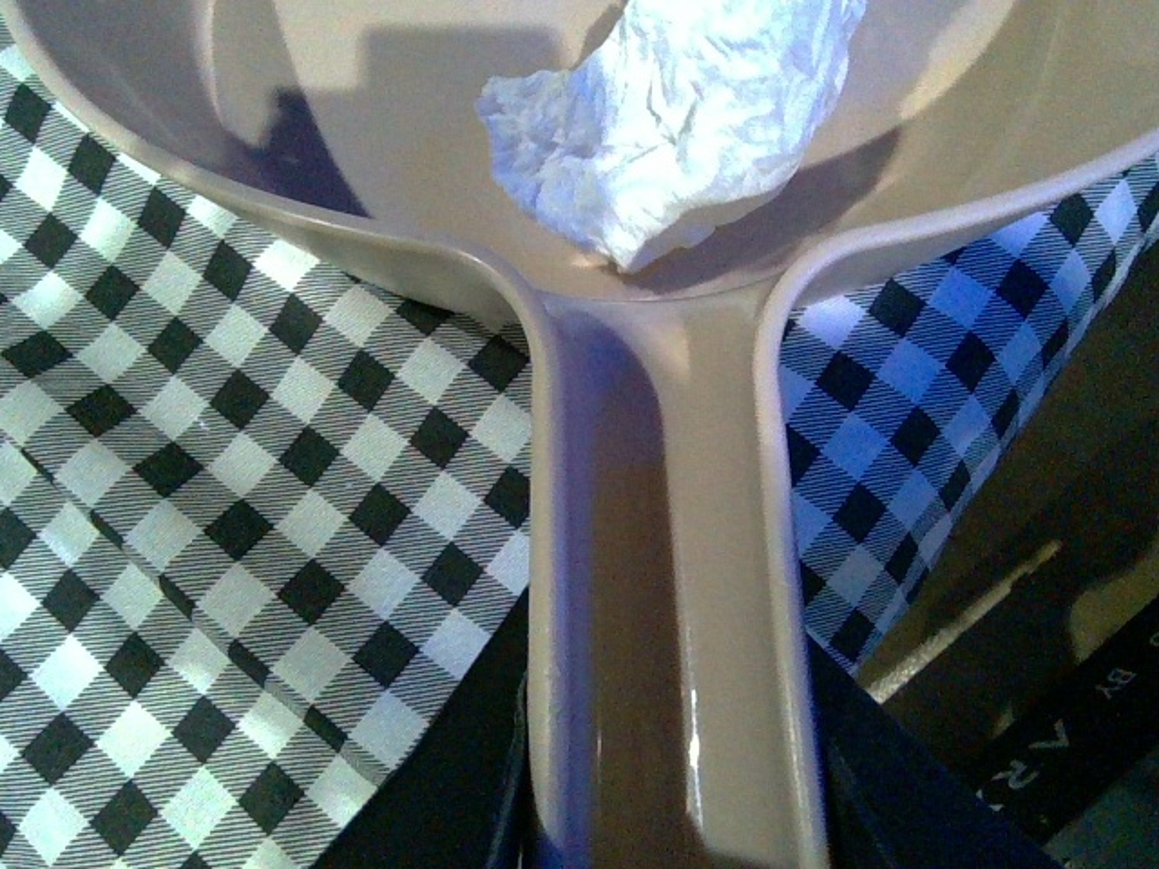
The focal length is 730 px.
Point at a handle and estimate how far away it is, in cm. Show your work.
Location: (674, 759)
Edge pixels: (533, 588), (795, 578)
Size in pixels = √((795 - 533)² + (588 - 578)²) = 262 px
Real size ≈ 2.8 cm
Distance = focal length · real size / size in pixels = 730 · 2.8 / 262 = 7.8 cm
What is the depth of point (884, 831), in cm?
6.4
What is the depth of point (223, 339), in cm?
15.9
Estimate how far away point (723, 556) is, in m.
0.08
